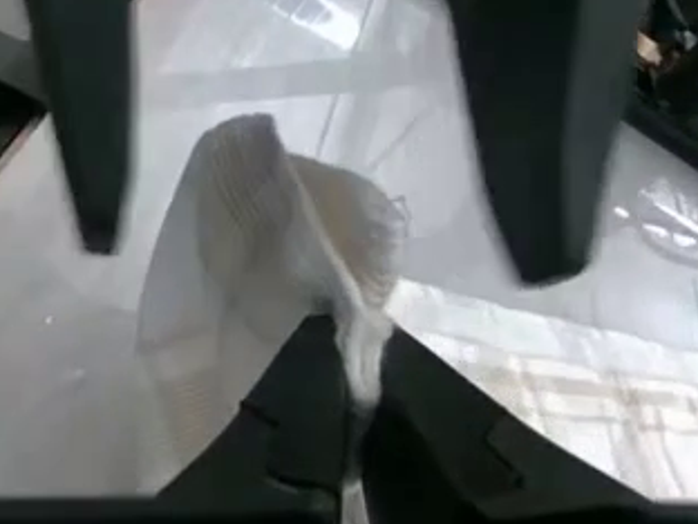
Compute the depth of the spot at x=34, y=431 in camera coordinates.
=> 18.5 centimetres
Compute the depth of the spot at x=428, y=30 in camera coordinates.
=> 43.0 centimetres
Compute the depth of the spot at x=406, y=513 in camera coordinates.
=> 7.5 centimetres
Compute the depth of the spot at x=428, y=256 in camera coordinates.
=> 31.4 centimetres
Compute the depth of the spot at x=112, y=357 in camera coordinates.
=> 20.8 centimetres
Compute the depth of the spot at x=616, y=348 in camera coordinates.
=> 35.4 centimetres
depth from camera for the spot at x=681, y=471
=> 33.0 centimetres
